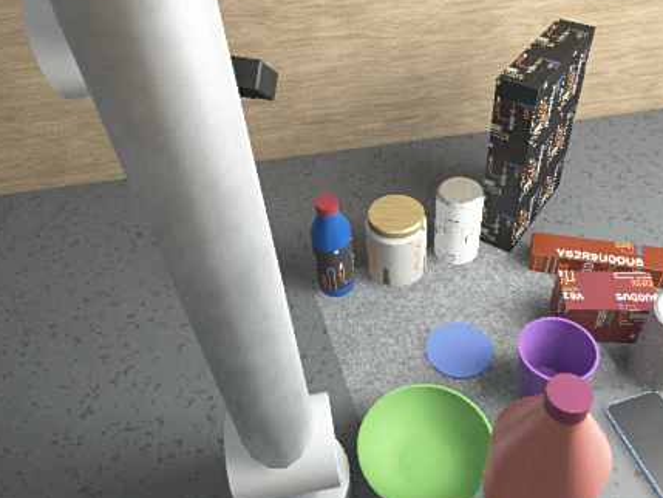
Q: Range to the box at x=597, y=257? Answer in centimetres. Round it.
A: 82 cm
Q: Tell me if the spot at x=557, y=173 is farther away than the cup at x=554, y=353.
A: yes
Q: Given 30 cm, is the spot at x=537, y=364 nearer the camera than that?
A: no
